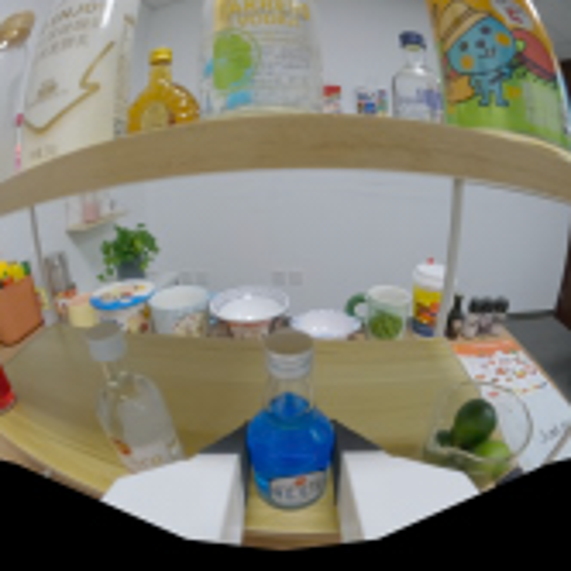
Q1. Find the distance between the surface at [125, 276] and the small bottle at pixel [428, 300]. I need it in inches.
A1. 50.2 in.

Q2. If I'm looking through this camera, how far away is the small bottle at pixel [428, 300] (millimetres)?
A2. 526 mm.

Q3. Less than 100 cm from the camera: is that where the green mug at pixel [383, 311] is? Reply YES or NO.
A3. YES.

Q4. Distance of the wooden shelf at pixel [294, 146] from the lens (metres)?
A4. 0.055 m.

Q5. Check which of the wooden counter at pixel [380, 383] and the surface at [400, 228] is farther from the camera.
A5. The surface at [400, 228].

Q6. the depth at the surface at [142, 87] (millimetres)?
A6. 1584 mm.

